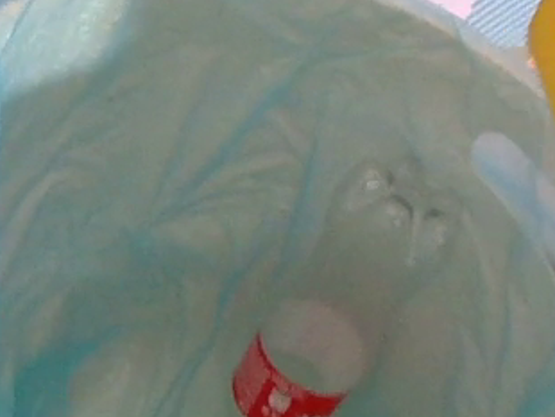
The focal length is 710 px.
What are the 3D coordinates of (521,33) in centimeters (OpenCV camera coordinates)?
(18.6, -13.4, 51.6)

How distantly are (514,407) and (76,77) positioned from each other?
0.750 feet

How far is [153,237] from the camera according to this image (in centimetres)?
39.3

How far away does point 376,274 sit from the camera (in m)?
0.39

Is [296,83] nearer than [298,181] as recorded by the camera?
Yes

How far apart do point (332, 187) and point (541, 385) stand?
0.14 metres

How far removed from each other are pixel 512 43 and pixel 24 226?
37.9 cm

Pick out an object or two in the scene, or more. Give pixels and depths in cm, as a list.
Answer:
- teal liner (51,222): 33.4 cm

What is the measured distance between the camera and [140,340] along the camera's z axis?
45.0cm

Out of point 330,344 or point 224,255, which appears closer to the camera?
point 330,344

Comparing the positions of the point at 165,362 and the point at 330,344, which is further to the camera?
the point at 165,362

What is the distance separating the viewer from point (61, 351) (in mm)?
410

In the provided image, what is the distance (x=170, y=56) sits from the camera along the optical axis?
0.30m

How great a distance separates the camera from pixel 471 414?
33.5 cm

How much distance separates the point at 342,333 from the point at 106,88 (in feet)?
0.62

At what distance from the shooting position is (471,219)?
32.7cm

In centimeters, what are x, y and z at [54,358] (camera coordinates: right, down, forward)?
(-12.1, 8.3, 40.7)

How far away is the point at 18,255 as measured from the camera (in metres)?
0.33
